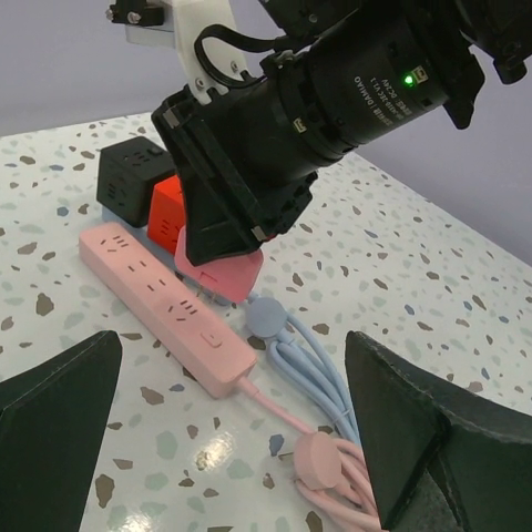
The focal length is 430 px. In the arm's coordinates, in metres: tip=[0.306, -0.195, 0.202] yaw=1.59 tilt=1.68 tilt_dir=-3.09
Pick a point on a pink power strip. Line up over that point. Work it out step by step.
Pink power strip: at (187, 327)
Where the gripper would land: (159, 529)
Error right in the image ≈ -0.002 m
Error up in the image ≈ 0.141 m
Image right, in the arm's axes = (cos(yaw), sin(yaw)) = (cos(1.59), sin(1.59)) = (-0.019, 1.000)
Image up, in the arm's axes = (-sin(yaw), cos(yaw)) = (-1.000, -0.019)
Move = error right × image right + error up × image up = -0.002 × (-0.019, 1.000) + 0.141 × (-1.000, -0.019) = (-0.141, -0.005) m
New position = tip + move = (0.306, -0.195) + (-0.141, -0.005) = (0.165, -0.200) m
Distance to move = √((-0.141)² + (-0.005)²) = 0.141 m
Lined up before the move (within 0.02 m)? 0.141 ≥ 0.02, so no
